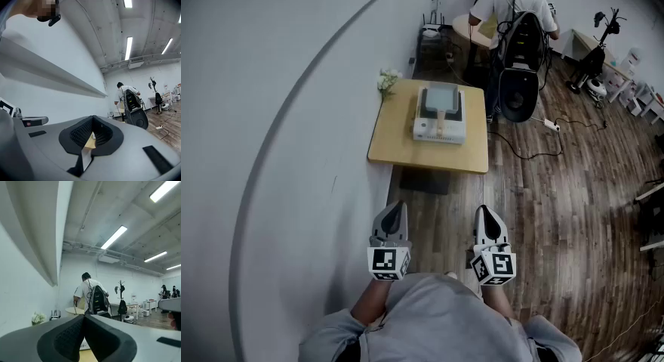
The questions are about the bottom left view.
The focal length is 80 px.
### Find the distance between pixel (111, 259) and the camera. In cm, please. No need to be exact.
About 387 centimeters

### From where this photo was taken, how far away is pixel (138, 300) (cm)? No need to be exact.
About 440 centimeters

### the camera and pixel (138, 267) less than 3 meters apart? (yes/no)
No

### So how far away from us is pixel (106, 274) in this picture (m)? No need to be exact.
About 4.12 meters

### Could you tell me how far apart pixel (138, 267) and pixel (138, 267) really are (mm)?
About 39 millimeters

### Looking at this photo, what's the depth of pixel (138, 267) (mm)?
About 4443 millimeters

